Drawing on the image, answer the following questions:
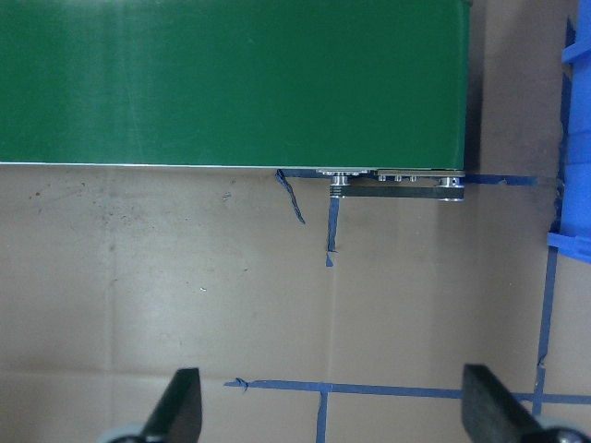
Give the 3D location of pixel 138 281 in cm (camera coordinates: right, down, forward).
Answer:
(-17.9, 6.8, 48.2)

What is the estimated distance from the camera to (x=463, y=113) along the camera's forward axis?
1.270 feet

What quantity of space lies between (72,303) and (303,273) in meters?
0.27

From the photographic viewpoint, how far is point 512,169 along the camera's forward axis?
0.46 meters

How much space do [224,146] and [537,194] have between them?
0.33m

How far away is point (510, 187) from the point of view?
0.46 m

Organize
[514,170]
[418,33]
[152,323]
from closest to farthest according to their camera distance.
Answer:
[418,33] → [514,170] → [152,323]

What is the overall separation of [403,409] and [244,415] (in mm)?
180

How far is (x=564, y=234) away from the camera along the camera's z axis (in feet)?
1.46

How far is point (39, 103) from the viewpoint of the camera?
40.0 centimetres

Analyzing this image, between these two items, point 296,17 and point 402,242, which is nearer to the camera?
point 296,17

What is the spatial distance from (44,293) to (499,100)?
0.54m

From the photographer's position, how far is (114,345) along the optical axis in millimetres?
490

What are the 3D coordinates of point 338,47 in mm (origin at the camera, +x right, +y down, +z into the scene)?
(37, -156, 385)

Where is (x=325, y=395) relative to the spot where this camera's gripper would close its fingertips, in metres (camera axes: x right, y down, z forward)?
(0.020, 0.139, 0.325)

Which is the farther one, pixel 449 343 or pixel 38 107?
pixel 449 343

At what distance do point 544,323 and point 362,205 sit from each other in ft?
0.78

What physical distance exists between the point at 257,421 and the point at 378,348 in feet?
0.53

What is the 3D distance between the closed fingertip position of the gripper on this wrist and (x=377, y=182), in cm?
27.2

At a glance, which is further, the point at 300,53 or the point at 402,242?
the point at 402,242

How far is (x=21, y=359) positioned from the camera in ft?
1.63

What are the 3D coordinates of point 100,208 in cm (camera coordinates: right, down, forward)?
(-21.9, -1.5, 47.6)

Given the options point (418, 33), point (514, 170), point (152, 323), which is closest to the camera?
point (418, 33)

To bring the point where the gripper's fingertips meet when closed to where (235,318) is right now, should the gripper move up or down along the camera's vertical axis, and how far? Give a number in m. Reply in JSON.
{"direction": "down", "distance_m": 0.052}

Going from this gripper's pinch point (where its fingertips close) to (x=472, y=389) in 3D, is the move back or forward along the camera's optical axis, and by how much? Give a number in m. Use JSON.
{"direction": "back", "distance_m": 0.024}

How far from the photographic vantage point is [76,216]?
47.8 cm

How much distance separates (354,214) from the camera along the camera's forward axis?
46.6 cm
